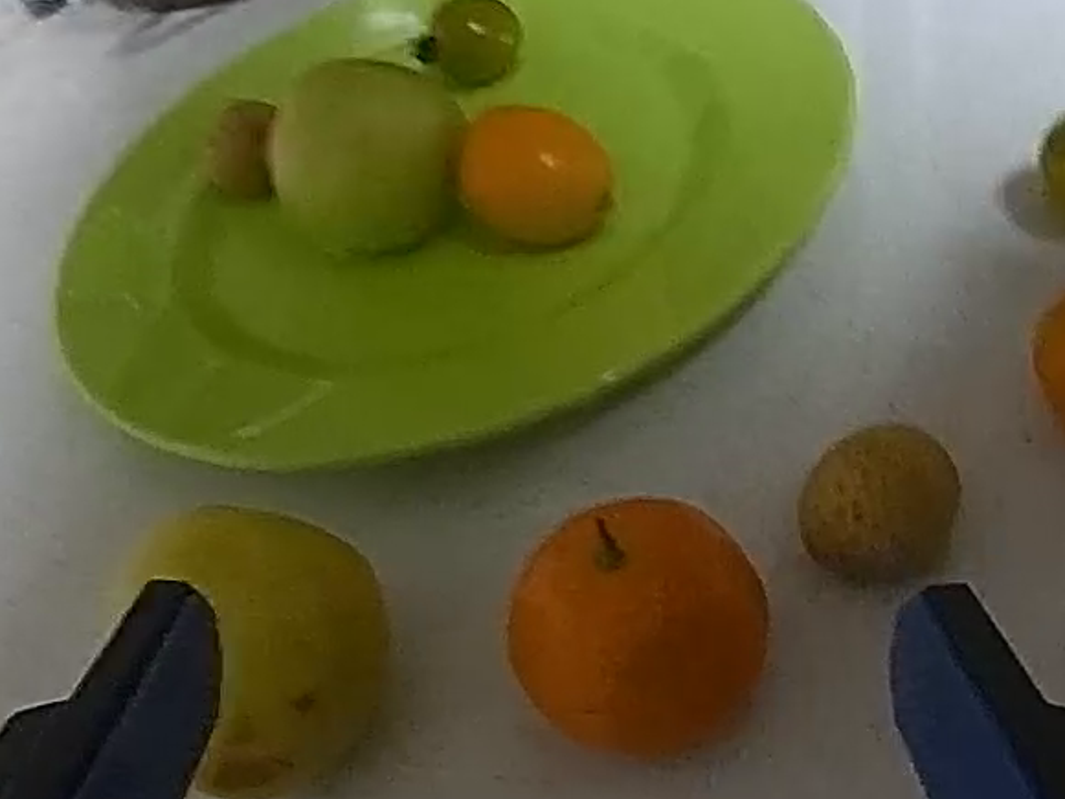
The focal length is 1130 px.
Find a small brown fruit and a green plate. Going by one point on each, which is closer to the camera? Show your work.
Small brown fruit: at (237, 153), depth ≈ 31.6 cm
Green plate: at (674, 252), depth ≈ 25.1 cm
Depths: 25.1 < 31.6
Closer to the camera: green plate
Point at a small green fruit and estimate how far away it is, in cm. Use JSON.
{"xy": [476, 33], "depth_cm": 33.1}
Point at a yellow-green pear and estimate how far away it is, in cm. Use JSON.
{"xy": [292, 654], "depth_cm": 16.4}
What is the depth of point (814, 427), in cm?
21.9
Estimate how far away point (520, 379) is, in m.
0.227
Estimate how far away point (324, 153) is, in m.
0.263
